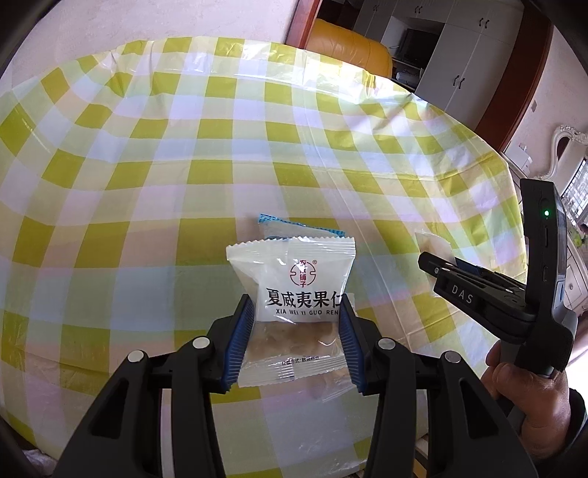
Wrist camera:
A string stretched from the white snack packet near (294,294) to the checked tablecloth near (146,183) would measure 0.232 meters.
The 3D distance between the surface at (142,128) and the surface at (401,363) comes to 0.413 meters.
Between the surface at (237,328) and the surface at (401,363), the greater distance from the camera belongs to the surface at (237,328).
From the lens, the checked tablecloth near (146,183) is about 0.223 meters away.
